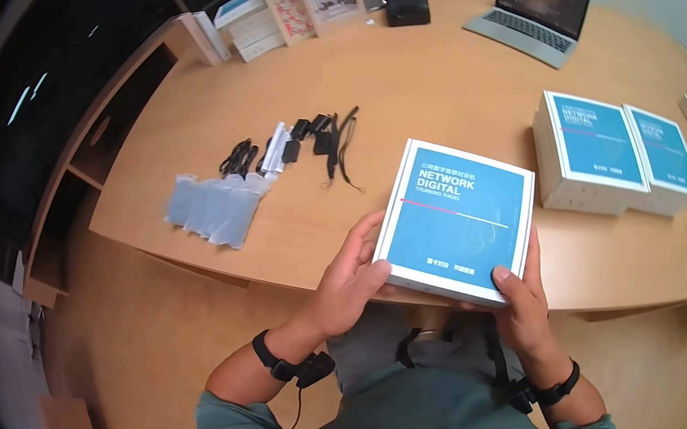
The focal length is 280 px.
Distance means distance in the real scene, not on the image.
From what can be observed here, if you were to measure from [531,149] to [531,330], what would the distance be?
0.343m

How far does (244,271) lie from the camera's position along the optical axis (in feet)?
1.642

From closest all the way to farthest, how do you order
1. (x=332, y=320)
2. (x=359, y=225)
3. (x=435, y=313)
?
(x=332, y=320) → (x=359, y=225) → (x=435, y=313)

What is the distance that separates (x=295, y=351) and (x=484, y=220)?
0.279 meters

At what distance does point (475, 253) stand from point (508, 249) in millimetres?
43

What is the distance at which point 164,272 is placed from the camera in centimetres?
151.6

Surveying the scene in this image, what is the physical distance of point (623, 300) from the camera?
294mm

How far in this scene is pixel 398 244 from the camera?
30.8 cm

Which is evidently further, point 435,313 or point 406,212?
point 435,313

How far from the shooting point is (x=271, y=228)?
1.671 ft

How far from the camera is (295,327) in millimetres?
312

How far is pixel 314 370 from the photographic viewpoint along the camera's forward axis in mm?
341

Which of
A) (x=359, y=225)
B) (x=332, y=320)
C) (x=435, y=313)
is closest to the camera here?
(x=332, y=320)

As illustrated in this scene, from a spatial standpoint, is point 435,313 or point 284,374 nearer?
point 284,374

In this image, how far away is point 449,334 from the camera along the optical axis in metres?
0.898

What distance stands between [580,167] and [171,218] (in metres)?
0.775

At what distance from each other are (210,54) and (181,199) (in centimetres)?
76.6

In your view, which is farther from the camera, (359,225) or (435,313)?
(435,313)

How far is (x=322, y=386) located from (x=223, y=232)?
0.437 m

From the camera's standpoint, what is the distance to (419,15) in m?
0.641

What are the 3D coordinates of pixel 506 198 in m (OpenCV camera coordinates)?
(0.196, -0.021, 0.295)

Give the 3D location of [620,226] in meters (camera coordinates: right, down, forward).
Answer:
(0.470, 0.019, 0.295)

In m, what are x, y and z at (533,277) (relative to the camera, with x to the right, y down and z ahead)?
(0.218, 0.073, 0.261)
